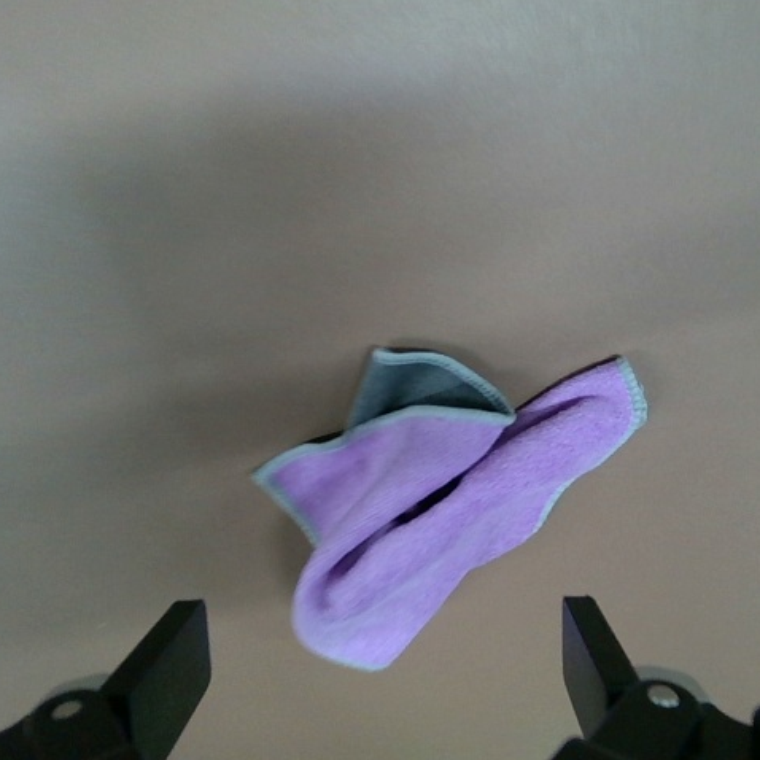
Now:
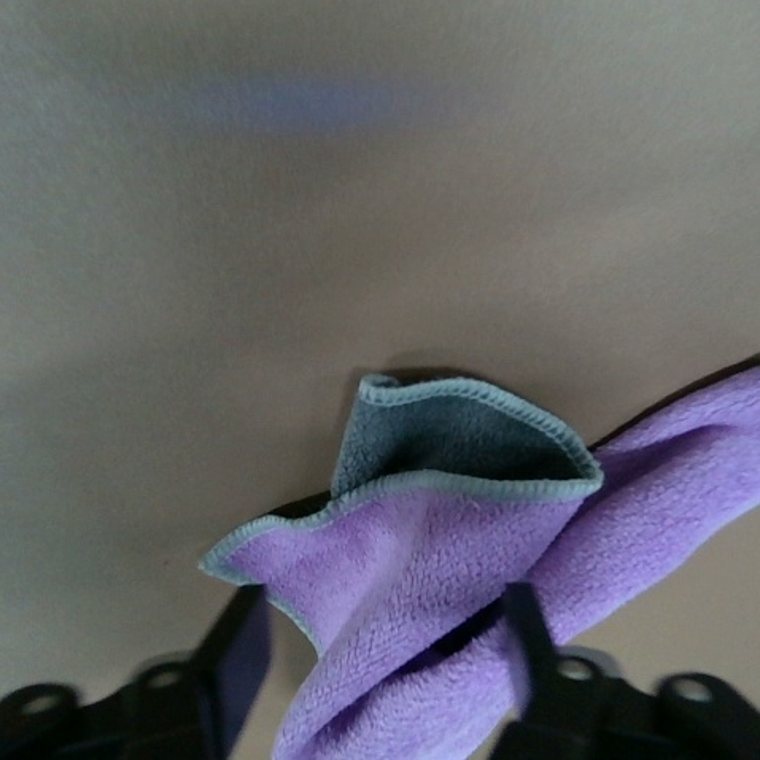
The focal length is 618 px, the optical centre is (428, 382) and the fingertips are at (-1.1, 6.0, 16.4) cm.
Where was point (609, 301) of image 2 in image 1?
[525, 312]
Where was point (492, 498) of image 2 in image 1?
[447, 418]
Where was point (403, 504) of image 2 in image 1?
[394, 431]
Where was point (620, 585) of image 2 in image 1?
[522, 479]
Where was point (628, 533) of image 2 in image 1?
[528, 449]
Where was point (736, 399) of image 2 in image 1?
[597, 379]
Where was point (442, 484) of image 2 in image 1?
[419, 412]
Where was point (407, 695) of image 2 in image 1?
[390, 540]
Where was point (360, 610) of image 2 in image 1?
[361, 497]
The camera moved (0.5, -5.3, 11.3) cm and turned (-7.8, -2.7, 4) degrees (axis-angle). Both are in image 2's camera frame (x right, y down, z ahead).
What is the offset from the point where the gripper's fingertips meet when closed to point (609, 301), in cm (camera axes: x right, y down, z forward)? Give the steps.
Same point in image 1: (525, 312)
Lens distortion: small
With the camera's turn undone = (525, 312) rotated by (7.8, 2.7, -4) degrees = (550, 216)
Parallax in y = 216 - 301 = -85 px
Pixels from centre = 216 - 382 = -166 px
Depth = (focal length * move down - pixels from centre * move ahead) / parallax = (618 * (-5.3) - (-166) * 11.3) / (-85) = (-3275.4 - (-1875.8)) / (-85) = -1399.6 / (-85) = 16.5 cm
Right of the camera = (x - centre x) * depth / focal length = (609 - 428) * 16.5 / 618 = 4.8 cm
Down from the camera = (y - centre y) * depth / focal length = (301 - 382) * 16.5 / 618 = -2.2 cm
Offset = (right, down, depth) - fingertips = (4.8, -2.2, 16.5) - (-1.1, 6.0, 16.4) = (5.9, -8.2, 0.1) cm
Between the fingers? no
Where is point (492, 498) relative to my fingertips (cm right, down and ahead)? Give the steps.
Same point in image 1: (447, 418)
Lens distortion: small
With the camera's turn undone = (447, 418) rotated by (7.8, 2.7, -4) degrees = (476, 331)
Parallax in y = 331 - 498 = -167 px
Pixels from centre = 331 - 382 = -51 px
Depth = (focal length * move down - pixels from centre * move ahead) / parallax = (618 * (-5.3) - (-51) * 11.3) / (-167) = (-3275.4 - (-576.3)) / (-167) = -2699.1 / (-167) = 16.2 cm
Right of the camera = (x - centre x) * depth / focal length = (492 - 428) * 16.2 / 618 = 1.7 cm
Down from the camera = (y - centre y) * depth / focal length = (498 - 382) * 16.2 / 618 = 3.0 cm
Offset = (right, down, depth) - fingertips = (1.7, 3.0, 16.2) - (-1.1, 6.0, 16.4) = (2.8, -3.0, -0.2) cm
Between the fingers? no
